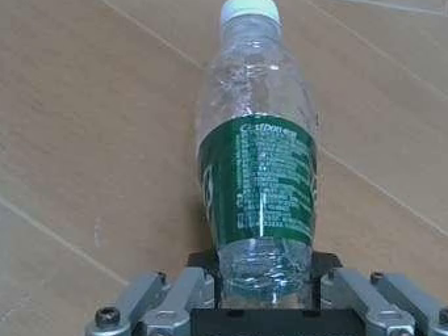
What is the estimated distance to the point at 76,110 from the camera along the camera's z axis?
25.4cm

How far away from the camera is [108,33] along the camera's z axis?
0.293m

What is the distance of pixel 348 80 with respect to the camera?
0.364 meters

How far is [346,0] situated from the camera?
0.429 metres

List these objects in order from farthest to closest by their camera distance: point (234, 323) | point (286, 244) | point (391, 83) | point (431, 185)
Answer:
point (391, 83) > point (431, 185) > point (286, 244) > point (234, 323)

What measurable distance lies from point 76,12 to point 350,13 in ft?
0.758

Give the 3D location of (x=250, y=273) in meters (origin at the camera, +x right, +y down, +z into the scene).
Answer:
(0.009, 0.035, 0.174)

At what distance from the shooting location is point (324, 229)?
0.278 m

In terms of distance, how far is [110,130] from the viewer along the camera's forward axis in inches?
10.07

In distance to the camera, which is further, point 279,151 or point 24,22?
point 24,22

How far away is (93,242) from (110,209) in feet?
0.058

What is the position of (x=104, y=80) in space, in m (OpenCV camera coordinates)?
(-0.063, -0.046, 0.272)

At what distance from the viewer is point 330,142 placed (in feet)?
1.044

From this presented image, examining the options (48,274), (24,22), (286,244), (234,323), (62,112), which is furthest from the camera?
(24,22)

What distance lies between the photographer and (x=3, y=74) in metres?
0.248

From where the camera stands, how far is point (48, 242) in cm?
21.3

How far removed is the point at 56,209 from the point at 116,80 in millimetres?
85

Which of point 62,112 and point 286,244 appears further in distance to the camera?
point 62,112

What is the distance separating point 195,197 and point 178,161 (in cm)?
2.2

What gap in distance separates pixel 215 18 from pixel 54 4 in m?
0.105

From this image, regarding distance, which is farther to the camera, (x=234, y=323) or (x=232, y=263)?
(x=232, y=263)

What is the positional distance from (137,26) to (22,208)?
5.46 inches

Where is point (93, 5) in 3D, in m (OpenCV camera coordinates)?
(-0.077, -0.096, 0.300)
